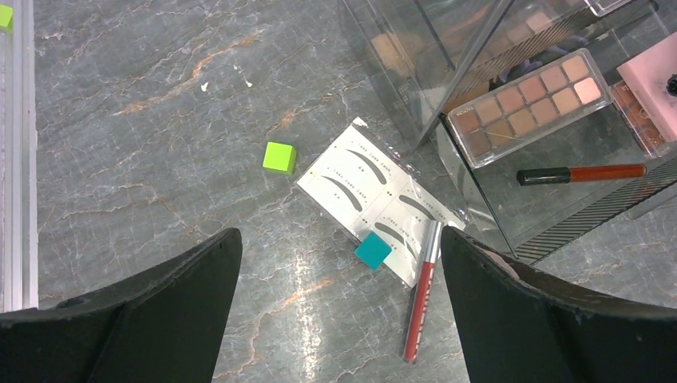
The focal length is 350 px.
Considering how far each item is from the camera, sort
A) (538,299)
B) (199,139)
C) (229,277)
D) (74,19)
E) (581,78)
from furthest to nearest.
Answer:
(74,19) → (199,139) → (581,78) → (229,277) → (538,299)

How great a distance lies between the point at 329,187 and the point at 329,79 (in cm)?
11.5

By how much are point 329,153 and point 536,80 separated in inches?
7.61

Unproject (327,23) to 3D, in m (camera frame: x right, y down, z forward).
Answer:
(-0.017, -0.181, 0.368)

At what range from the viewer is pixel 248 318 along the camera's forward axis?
32.8 centimetres

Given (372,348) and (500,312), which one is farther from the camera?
(372,348)

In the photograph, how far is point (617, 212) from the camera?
239 mm

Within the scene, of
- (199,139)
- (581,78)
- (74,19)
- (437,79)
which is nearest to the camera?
(437,79)

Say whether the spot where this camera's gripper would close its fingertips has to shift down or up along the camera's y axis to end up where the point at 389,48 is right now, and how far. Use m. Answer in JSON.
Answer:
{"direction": "up", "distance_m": 0.130}

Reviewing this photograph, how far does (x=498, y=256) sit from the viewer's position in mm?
106

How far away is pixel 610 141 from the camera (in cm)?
34.3

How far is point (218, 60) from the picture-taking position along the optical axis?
36.6 cm

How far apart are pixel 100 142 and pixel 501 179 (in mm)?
413

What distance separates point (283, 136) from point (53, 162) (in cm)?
24.3

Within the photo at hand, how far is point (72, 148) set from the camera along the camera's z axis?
0.358 meters

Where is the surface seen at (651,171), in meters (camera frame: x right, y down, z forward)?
(0.269, -0.019, 0.299)

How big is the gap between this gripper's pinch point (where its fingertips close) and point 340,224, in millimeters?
190

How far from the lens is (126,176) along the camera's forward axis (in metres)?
0.352

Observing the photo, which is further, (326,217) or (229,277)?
(326,217)

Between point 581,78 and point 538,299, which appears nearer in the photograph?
point 538,299

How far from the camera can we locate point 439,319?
32.3 centimetres

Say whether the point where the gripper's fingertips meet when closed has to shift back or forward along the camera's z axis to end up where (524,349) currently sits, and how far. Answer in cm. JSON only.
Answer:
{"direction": "back", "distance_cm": 6.9}

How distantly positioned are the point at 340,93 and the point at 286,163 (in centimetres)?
9.6

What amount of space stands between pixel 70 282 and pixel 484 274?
39.8cm

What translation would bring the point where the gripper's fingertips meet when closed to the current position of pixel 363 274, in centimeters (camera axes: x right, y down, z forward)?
(2.1, 6.0, 18.2)

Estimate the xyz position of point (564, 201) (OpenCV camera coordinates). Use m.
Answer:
(0.215, 0.009, 0.335)

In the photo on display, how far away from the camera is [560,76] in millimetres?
286
